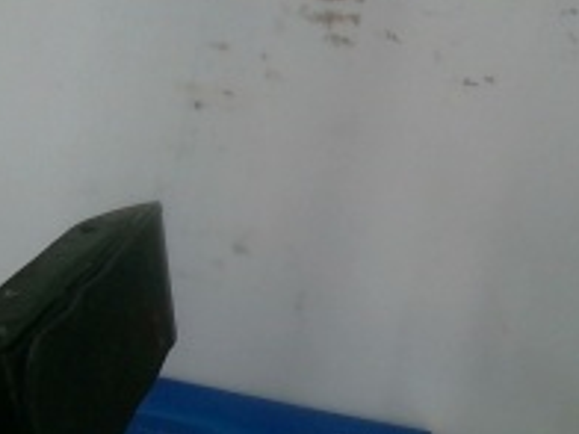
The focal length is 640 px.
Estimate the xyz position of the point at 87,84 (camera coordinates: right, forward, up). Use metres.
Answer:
(-0.102, 0.340, 0.068)

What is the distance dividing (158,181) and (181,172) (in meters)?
0.01

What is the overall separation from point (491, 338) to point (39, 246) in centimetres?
24.0

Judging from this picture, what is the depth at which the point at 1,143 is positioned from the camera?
351 millimetres

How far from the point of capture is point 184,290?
345 mm

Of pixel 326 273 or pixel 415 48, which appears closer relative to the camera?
pixel 415 48

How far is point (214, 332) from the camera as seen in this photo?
0.34 m

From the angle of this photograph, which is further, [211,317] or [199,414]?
[211,317]

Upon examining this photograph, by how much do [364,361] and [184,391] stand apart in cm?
9.3

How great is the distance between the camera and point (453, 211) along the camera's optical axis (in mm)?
317

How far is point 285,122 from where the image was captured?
12.80 inches

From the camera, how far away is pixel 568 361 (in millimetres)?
318

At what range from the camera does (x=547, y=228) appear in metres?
0.31

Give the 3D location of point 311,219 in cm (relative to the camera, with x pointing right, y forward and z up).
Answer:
(1.2, 32.9, -0.1)

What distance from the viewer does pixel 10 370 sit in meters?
0.07

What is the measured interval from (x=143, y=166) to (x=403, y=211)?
0.14 metres

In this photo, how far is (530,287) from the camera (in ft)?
1.04

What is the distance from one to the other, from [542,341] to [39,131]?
0.28 metres

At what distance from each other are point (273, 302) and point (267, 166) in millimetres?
70

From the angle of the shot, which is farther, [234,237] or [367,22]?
[234,237]

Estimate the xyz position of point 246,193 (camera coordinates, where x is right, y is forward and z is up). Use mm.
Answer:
(-21, 333, 12)
